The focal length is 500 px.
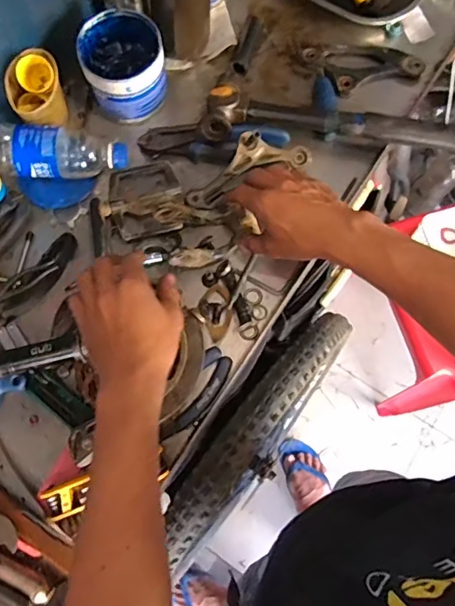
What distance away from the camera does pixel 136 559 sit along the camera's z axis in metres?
0.358

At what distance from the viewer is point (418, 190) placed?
138.3cm

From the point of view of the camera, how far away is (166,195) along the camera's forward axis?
620 millimetres

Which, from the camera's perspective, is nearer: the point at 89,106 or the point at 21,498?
the point at 21,498

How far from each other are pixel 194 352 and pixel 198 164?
0.829 feet

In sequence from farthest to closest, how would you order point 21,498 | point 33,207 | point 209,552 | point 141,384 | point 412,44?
point 209,552 → point 412,44 → point 33,207 → point 21,498 → point 141,384

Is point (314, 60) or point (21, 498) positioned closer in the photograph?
point (21, 498)

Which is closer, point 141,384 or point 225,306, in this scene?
point 141,384

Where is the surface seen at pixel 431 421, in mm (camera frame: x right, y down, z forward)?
(543, 317, 1362)

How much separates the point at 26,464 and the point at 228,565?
86.9 cm

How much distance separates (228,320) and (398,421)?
94.9 centimetres

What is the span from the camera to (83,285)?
47.9 centimetres

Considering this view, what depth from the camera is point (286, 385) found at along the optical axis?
2.504ft

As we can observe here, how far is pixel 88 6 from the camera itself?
641 millimetres

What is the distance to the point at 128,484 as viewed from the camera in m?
0.379

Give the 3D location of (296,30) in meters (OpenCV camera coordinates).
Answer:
(0.099, -0.394, 0.728)

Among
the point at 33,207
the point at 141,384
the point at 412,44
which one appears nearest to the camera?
the point at 141,384

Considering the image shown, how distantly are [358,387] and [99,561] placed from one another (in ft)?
3.753

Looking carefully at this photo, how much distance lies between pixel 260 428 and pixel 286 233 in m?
0.334

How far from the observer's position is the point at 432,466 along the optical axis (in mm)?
1360

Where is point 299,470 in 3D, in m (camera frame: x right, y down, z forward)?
(0.184, 0.431, 1.305)

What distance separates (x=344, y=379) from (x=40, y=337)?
0.987 metres

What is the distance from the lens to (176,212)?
0.587 metres
